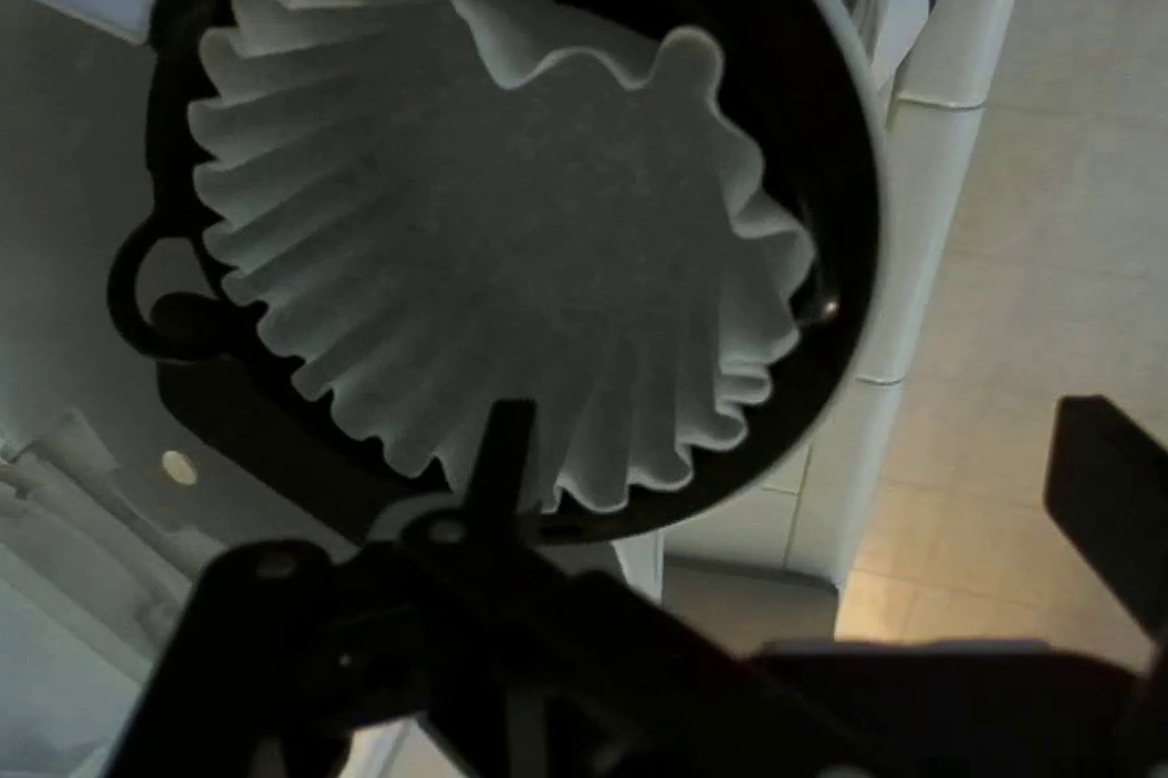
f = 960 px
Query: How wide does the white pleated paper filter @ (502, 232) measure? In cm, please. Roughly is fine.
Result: Width-wise, the white pleated paper filter @ (502, 232) comes in at 12 centimeters.
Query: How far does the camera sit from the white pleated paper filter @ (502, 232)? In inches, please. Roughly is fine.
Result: The depth of the white pleated paper filter @ (502, 232) is 10 inches.
